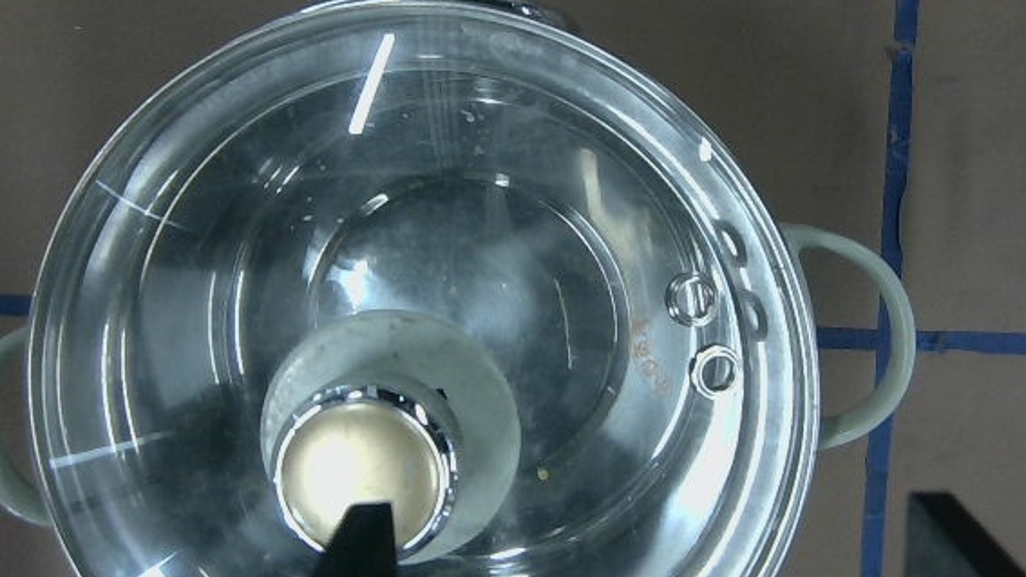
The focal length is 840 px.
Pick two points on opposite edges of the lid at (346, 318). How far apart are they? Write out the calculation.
Real size: about 23.4 cm
Endpoints: (33, 318), (809, 318)
Apparent size = 809 - 33 = 776 px
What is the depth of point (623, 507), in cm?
32.4
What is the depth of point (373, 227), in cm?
32.4
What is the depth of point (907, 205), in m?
0.378
